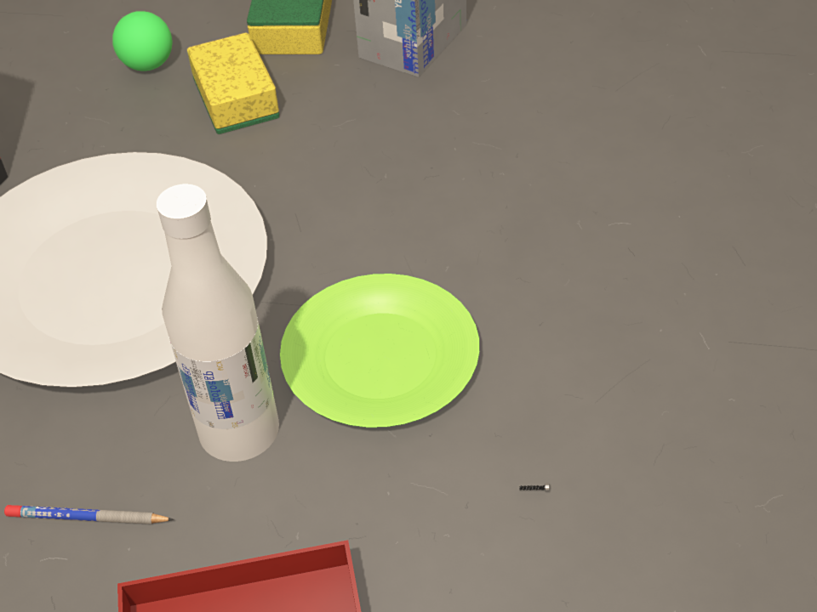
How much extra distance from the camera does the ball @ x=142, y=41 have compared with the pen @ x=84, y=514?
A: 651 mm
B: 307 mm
B
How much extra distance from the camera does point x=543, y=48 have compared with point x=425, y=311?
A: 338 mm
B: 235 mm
B
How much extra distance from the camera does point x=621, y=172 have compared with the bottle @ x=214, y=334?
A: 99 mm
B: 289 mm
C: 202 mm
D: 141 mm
B
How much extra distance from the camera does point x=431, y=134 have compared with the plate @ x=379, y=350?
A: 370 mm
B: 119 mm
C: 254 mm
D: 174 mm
D
